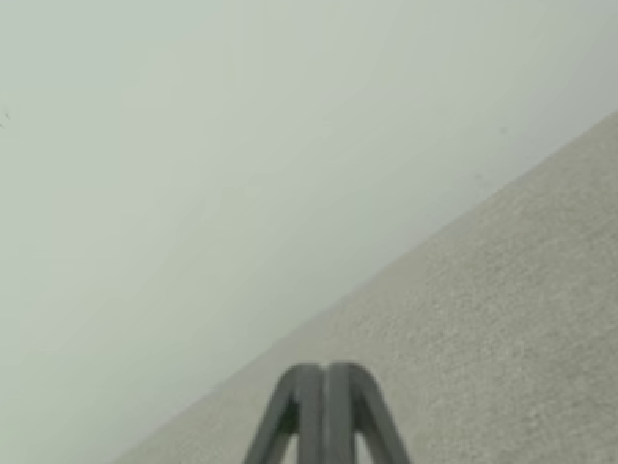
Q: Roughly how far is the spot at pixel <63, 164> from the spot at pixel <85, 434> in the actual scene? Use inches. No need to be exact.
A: About 13in.
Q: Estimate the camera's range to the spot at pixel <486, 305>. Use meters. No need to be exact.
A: About 0.37m.
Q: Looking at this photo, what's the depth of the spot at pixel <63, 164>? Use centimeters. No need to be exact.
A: About 69cm.
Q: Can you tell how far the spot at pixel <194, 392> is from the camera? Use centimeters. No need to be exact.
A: About 80cm.
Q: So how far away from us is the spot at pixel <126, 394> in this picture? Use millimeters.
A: About 816mm.
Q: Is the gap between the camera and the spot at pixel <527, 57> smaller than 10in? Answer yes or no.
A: No.
